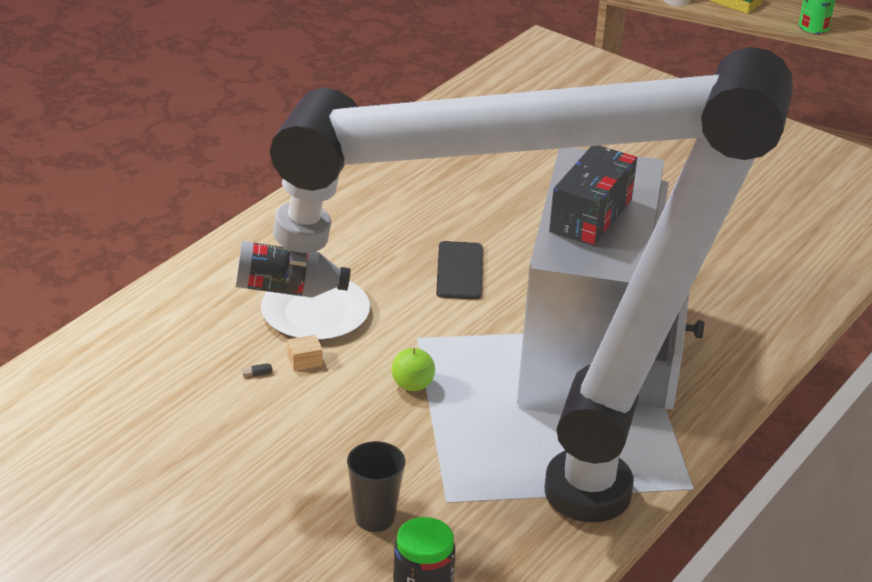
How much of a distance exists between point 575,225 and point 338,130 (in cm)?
42.9

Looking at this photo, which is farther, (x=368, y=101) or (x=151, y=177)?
(x=368, y=101)

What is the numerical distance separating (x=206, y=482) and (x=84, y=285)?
168.0 cm

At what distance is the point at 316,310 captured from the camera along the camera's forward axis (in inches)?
99.34

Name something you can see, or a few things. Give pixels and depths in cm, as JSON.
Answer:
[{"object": "jar", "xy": [424, 552], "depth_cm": 196.0}, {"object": "block", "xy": [304, 352], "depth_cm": 239.9}]

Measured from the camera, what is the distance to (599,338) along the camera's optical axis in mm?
2267

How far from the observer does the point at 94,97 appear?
447.2 cm

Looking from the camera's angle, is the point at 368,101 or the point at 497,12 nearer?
the point at 368,101

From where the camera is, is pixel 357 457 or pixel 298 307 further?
pixel 298 307

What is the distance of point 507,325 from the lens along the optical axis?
252.1cm

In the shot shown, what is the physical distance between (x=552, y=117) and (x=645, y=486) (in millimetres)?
603

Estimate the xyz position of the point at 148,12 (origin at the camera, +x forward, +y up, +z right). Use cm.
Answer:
(487.6, 81.2, -83.9)

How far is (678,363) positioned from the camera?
2.298m

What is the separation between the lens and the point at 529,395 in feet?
7.702

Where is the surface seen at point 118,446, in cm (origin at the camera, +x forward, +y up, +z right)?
(226.7, -21.1, -43.1)

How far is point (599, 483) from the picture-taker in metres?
2.175

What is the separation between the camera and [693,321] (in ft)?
8.357

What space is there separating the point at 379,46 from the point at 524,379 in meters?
2.583
